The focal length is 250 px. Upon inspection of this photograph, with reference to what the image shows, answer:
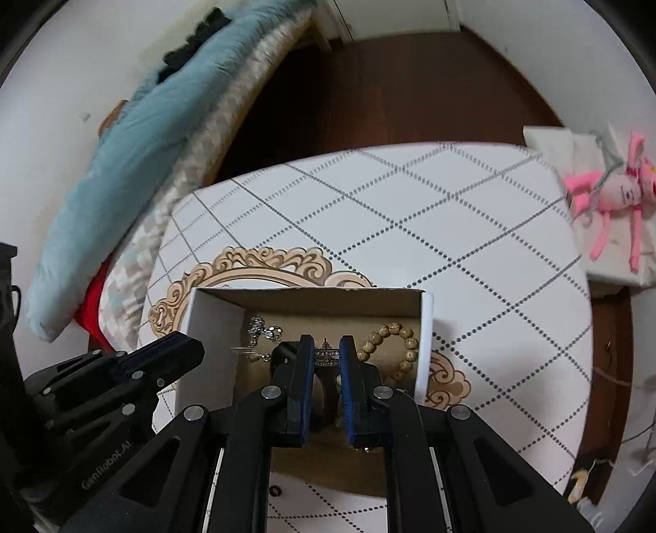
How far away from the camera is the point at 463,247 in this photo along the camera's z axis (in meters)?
0.193

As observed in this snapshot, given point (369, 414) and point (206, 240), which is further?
point (206, 240)

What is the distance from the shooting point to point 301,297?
0.173 meters

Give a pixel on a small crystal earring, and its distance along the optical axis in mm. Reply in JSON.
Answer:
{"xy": [326, 356], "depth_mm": 129}

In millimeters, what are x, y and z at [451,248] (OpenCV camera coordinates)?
(107, -25, 197)

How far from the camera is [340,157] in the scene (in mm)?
274

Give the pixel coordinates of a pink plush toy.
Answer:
(615,193)

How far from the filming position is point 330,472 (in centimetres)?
12.8

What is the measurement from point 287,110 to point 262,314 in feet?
4.319

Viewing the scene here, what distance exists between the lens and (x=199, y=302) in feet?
0.639

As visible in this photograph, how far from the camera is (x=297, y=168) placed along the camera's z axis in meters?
0.294

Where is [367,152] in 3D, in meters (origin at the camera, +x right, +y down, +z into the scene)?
(0.048, -0.144, 0.263)

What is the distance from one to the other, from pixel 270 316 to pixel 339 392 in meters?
0.100

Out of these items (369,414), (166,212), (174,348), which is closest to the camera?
(369,414)

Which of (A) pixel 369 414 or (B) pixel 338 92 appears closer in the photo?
(A) pixel 369 414

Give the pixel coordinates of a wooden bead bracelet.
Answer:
(390,340)

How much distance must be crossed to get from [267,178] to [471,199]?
248 millimetres

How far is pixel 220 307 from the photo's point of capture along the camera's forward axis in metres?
0.218

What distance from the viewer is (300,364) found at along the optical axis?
3.82 inches

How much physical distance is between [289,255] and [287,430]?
20.3 centimetres
